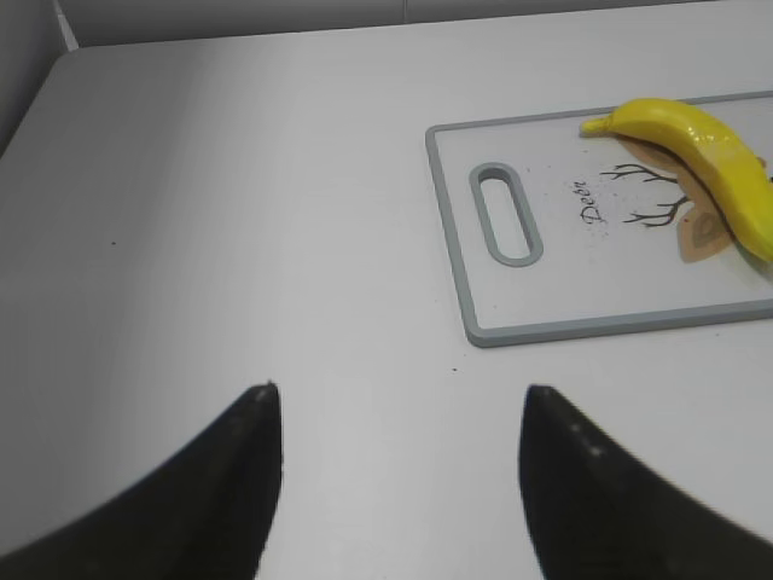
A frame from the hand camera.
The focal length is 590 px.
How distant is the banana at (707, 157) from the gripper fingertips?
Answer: roughly 41.4 centimetres
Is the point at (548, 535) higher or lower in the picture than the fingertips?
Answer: lower
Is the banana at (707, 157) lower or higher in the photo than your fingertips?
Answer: higher
